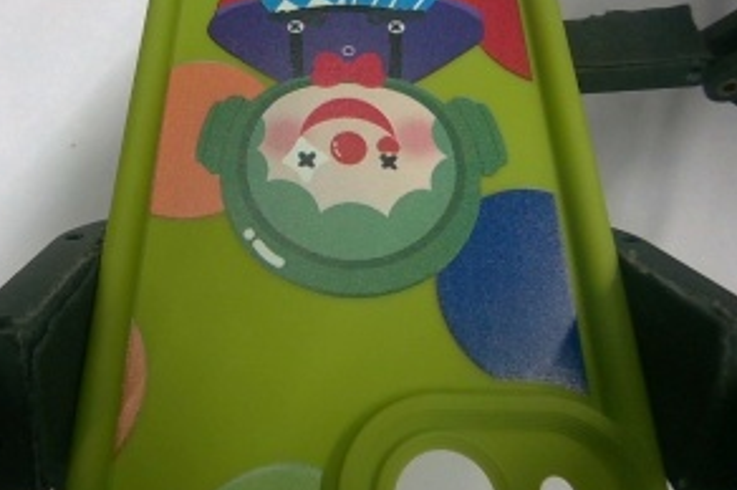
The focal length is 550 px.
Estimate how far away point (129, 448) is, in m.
0.065
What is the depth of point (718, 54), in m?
0.134
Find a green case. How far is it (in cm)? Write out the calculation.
Position in the image: (362, 327)
Edges: (112, 214), (604, 214)
Size in the image = 604 - 112 = 492 px
Real size ~ 6.8 cm
Distance = focal length * real size / size in the image = 550 * 6.8 / 492 = 7.6 cm
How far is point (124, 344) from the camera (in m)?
0.070
